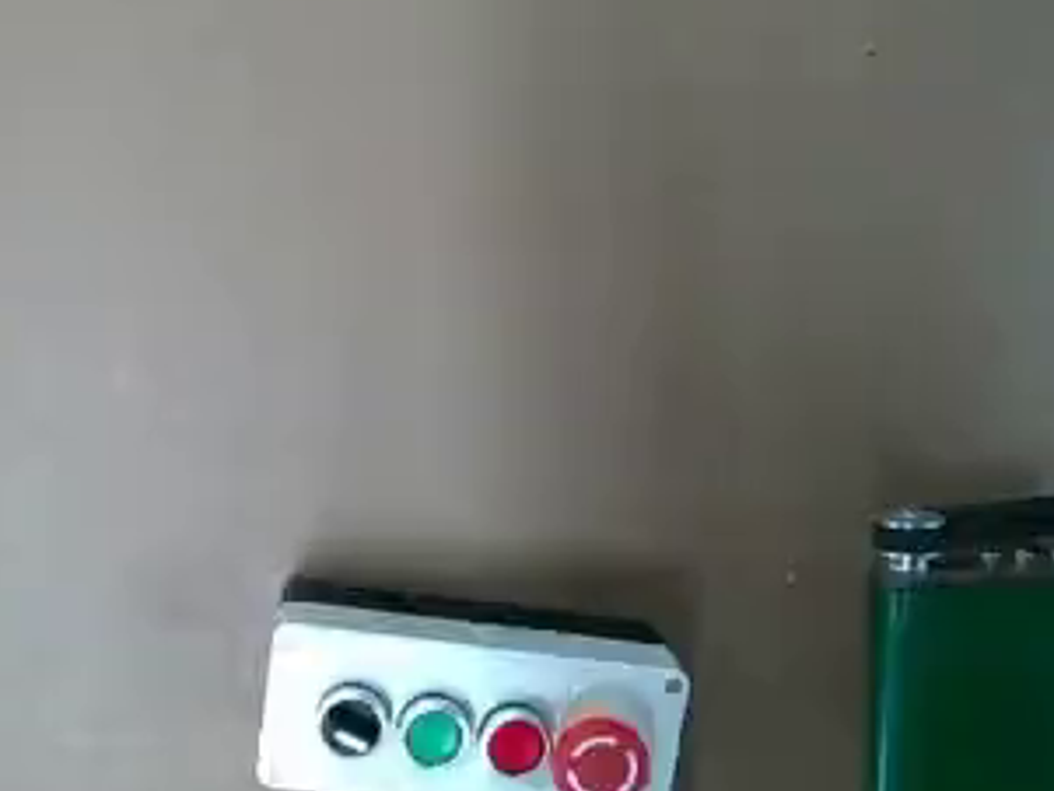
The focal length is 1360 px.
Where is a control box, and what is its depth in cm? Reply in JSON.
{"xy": [474, 726], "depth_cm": 54.6}
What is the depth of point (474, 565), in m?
0.610
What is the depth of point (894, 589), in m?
0.553
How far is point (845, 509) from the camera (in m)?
0.607
